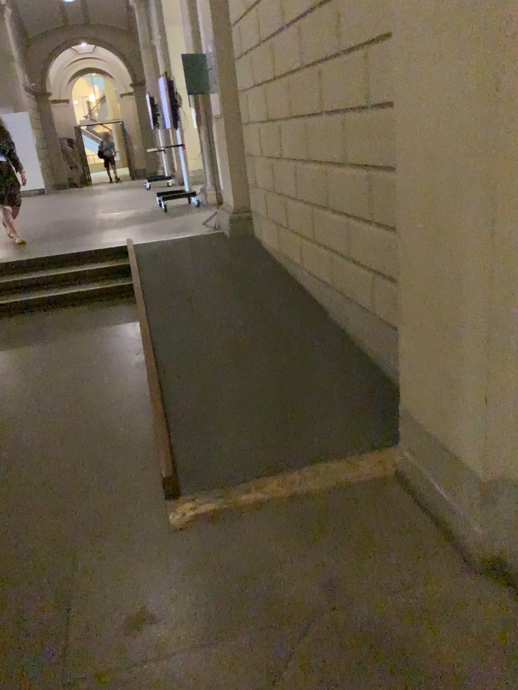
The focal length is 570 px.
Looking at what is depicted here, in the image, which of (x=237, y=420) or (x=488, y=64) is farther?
(x=237, y=420)

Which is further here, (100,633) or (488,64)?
(100,633)

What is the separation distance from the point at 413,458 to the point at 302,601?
71 cm

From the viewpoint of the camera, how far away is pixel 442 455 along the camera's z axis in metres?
1.99

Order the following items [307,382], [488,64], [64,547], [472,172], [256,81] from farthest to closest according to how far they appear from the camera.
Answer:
[256,81]
[307,382]
[64,547]
[472,172]
[488,64]

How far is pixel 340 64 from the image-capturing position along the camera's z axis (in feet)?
9.71

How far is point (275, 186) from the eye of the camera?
4.69 metres

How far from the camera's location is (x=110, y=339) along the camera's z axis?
14.5ft

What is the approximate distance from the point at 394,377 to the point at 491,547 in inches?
49.4

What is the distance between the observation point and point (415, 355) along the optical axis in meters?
2.04

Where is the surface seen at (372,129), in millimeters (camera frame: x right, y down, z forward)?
(546, -993, 2729)

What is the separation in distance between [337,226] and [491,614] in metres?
2.36

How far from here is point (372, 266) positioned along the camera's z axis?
3111 mm

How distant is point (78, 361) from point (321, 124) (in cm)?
228

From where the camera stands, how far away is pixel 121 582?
6.49 ft

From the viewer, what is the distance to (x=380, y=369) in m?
3.14

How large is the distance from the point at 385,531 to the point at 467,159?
1305mm

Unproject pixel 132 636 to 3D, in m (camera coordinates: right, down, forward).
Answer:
(-0.39, 0.92, 1.76)

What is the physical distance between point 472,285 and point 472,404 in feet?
1.22

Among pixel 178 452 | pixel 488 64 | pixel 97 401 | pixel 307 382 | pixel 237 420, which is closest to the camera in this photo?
pixel 488 64

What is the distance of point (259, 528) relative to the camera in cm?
217

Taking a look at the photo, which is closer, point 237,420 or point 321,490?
point 321,490

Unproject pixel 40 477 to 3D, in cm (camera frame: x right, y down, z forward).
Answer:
(-102, 65, 267)
